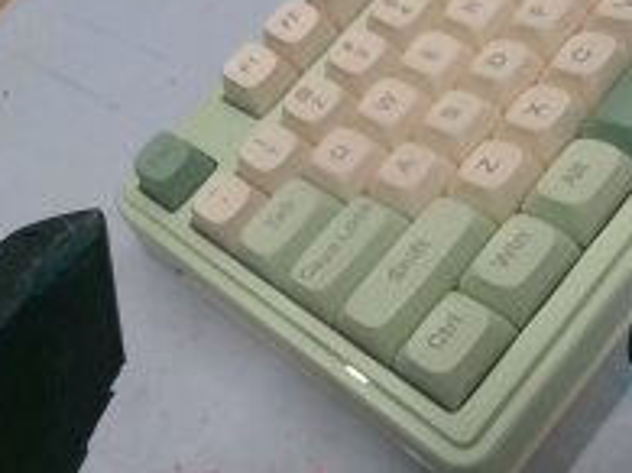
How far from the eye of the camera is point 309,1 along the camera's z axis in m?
0.223

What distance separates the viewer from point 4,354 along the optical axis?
74mm

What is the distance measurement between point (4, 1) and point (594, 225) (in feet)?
1.328

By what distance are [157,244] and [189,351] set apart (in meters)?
0.033

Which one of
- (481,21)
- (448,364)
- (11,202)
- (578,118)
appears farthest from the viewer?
(11,202)

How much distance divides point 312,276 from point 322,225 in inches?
0.70

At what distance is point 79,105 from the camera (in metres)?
0.316

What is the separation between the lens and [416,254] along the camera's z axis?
160 mm

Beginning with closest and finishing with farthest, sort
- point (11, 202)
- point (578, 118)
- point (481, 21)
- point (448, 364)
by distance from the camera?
point (448, 364), point (578, 118), point (481, 21), point (11, 202)

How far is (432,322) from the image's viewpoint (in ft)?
0.492

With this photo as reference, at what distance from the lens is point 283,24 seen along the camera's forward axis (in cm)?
21.7

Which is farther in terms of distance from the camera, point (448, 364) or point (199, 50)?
point (199, 50)

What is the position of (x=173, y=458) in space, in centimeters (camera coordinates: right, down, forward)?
(-3.9, 6.2, 19.2)

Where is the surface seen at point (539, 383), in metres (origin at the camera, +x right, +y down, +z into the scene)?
(0.046, 0.031, 0.142)

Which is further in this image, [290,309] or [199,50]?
[199,50]

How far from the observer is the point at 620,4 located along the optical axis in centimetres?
17.8

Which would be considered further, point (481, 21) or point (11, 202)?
point (11, 202)

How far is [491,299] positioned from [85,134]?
8.24 inches

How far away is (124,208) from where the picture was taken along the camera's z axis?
216mm

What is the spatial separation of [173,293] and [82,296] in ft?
0.446

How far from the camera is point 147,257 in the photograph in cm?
24.3

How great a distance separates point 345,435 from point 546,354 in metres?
0.057

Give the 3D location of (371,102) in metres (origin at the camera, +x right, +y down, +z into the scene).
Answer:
(0.015, -0.036, 0.192)
